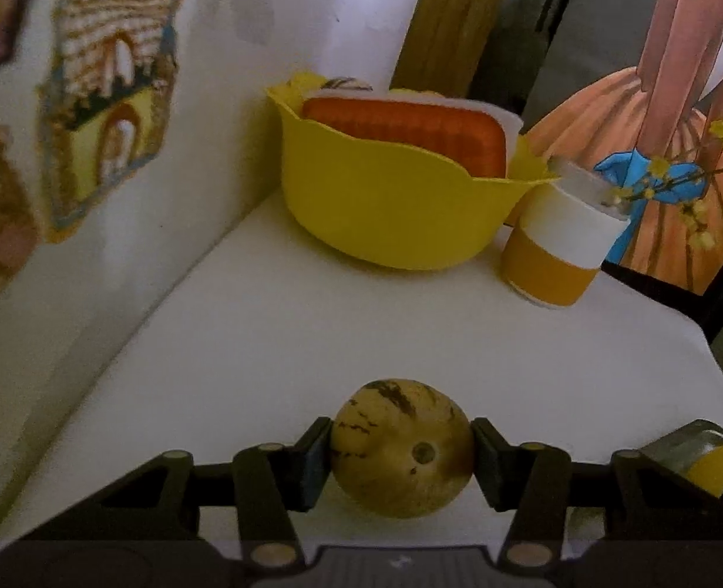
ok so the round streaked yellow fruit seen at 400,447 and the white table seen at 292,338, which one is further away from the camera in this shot the white table
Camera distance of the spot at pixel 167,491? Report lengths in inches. 3.0 in
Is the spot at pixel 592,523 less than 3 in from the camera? no
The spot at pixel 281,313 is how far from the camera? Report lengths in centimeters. 24.4 cm
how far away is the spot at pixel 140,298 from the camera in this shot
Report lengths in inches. 7.8 in
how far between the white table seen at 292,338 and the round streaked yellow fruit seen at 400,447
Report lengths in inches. 4.8 in
